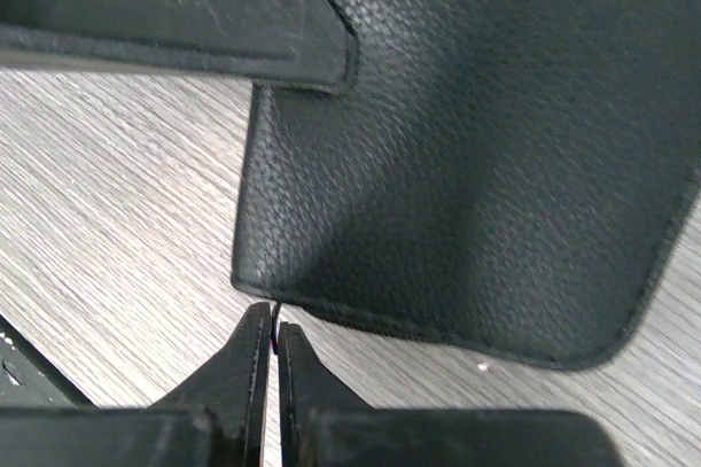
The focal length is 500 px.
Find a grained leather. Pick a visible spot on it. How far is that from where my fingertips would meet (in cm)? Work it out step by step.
Where the fingertips would meet: pixel (277, 333), depth ≈ 14.9 cm
Grained leather: pixel (468, 194), depth ≈ 12.0 cm
Ahead = object depth - fingertip depth = 12.0 - 14.9 = -2.9 cm
Right of the fingertips ≈ 4.7 cm
Down from the fingertips ≈ -3.7 cm
Distance = sqrt(ahead^2 + right^2 + down^2) = sqrt((-2.9)^2 + 4.7^2 + (-3.7)^2) = 6.6 cm
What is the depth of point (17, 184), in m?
0.216
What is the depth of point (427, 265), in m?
0.126
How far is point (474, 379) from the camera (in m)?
0.158
